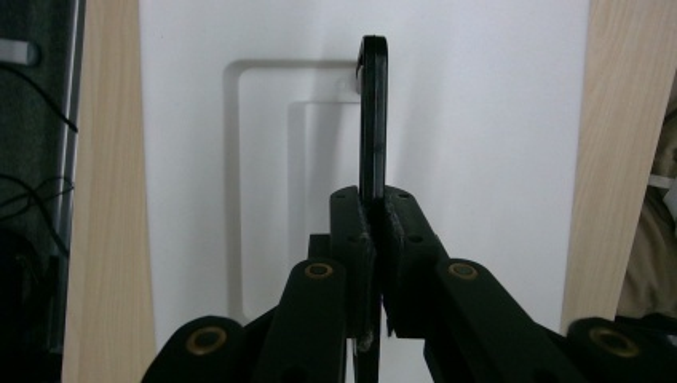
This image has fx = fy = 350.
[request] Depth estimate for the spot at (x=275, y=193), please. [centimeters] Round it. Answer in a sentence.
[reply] In camera coordinates, the spot at (x=275, y=193) has a depth of 14 cm.
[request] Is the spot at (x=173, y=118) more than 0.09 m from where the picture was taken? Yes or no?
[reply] Yes
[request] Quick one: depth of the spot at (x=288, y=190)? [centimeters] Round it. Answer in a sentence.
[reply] The camera sees the spot at (x=288, y=190) at a depth of 14 cm.
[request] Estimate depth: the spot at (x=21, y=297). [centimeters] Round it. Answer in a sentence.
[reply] Seen from the camera, the spot at (x=21, y=297) lies at a depth of 115 cm.
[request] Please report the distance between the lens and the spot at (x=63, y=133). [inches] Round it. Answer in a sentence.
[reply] Measured from the camera, the spot at (x=63, y=133) is 45 in away.
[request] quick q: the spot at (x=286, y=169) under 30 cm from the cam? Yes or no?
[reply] Yes
